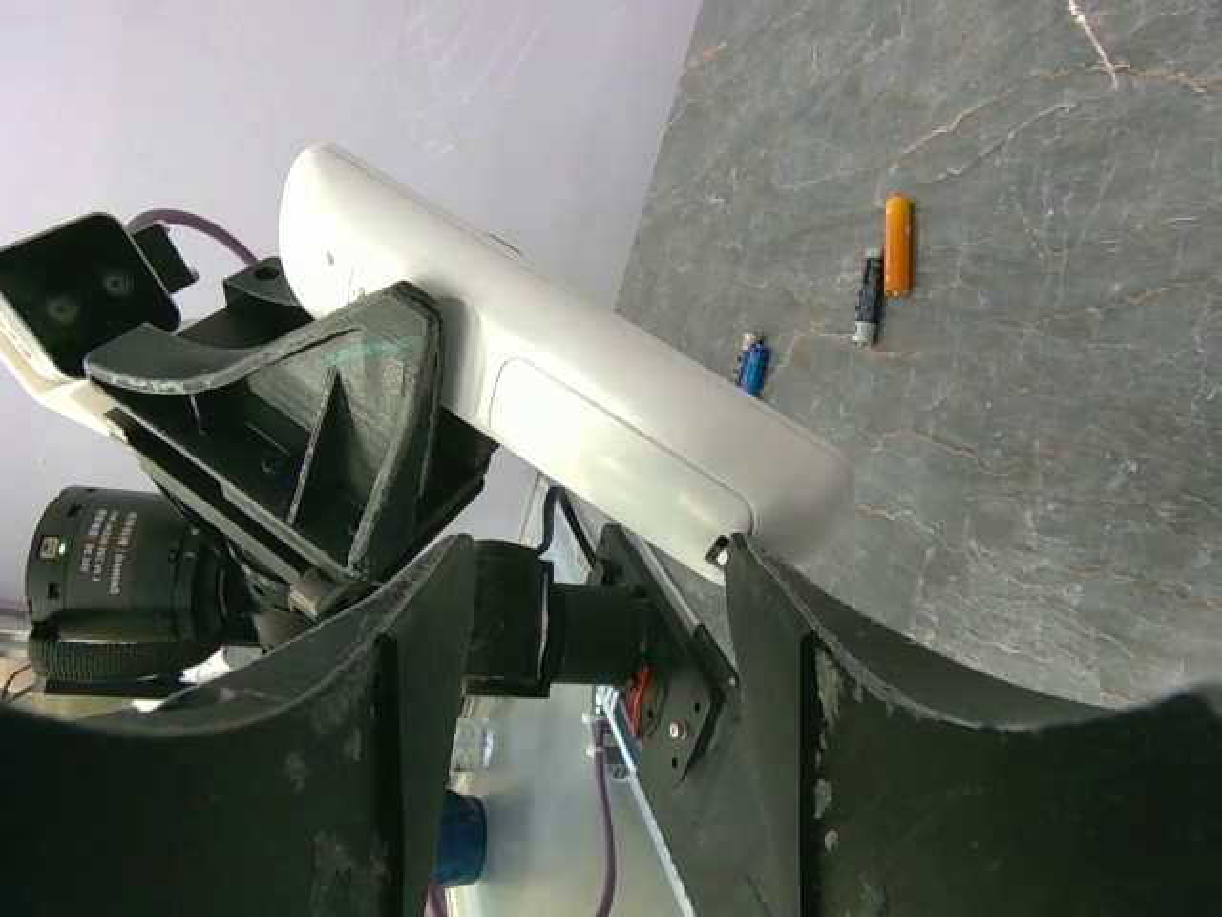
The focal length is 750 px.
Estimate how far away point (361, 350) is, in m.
0.16
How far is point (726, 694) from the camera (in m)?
0.40
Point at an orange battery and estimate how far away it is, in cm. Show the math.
Position in the image: (898, 243)
Edge pixels: (897, 197), (897, 295)
Size in pixels = 295 - 197 = 98 px
Physical size ≈ 4.3 cm
Depth = focal length × physical size / size in pixels = 750 × 4.3 / 98 = 32.9 cm
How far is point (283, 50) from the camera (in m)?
0.56
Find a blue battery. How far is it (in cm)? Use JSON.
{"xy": [757, 358], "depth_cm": 40.7}
